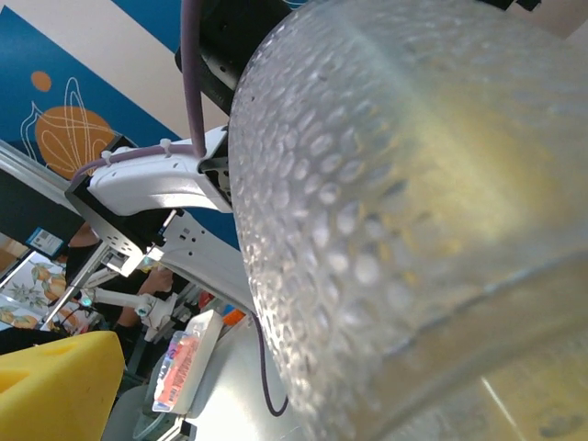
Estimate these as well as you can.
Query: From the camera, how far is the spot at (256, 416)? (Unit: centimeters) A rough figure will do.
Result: 66 cm
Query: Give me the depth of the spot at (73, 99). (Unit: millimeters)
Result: 682 mm
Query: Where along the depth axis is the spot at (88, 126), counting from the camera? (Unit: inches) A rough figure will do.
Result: 28 in
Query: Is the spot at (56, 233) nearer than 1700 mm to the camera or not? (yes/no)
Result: Yes
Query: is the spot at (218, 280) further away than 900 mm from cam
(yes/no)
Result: No
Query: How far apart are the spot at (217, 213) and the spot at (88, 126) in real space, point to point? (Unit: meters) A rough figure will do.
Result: 0.31 m
